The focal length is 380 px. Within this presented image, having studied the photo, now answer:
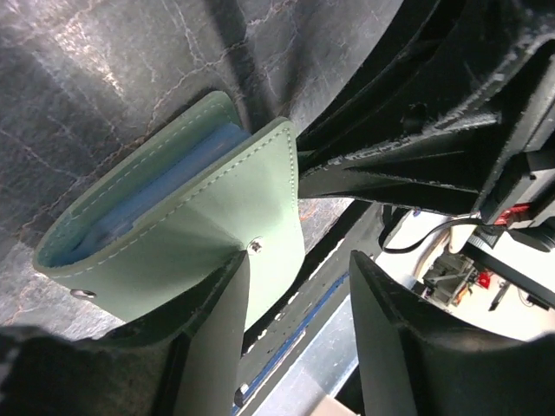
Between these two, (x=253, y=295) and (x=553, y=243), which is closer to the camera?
(x=253, y=295)

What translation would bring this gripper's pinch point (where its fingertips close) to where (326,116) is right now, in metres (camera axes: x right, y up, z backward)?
(0.010, 0.053, 0.010)

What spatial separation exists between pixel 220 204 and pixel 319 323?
266 mm

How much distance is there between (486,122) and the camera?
0.092 metres

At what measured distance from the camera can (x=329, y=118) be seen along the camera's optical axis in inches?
5.35

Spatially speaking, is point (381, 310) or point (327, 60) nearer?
point (381, 310)

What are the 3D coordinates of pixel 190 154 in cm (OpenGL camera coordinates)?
(-2.7, 1.7, -12.2)

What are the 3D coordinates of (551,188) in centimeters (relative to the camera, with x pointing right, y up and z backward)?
(8.4, 0.6, -10.9)

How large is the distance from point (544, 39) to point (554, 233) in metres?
0.278

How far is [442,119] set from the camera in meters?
0.091

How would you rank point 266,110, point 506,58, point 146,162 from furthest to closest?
point 266,110 → point 146,162 → point 506,58

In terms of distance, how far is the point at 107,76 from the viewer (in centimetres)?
9.6

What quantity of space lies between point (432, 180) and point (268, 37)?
7.5 centimetres

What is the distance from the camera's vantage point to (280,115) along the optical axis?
154mm

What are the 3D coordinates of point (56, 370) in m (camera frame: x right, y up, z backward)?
(-0.020, -0.015, -0.036)

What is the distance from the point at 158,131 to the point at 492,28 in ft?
0.298

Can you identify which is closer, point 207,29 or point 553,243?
point 207,29

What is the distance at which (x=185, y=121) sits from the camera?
0.387 ft

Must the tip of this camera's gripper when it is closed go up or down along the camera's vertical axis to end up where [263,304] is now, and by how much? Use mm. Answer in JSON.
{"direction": "down", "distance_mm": 27}

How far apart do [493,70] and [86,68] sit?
0.090 m

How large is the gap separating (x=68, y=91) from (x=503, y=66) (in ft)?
0.312

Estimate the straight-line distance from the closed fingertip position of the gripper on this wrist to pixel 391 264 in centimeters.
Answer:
34.3

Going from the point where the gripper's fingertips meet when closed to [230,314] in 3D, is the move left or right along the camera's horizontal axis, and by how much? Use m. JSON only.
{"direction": "left", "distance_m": 0.021}

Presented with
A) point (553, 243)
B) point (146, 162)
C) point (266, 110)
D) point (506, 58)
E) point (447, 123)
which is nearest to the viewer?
point (506, 58)

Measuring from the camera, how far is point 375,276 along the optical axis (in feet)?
0.352

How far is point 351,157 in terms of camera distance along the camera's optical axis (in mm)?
125

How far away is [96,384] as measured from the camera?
4.2 centimetres
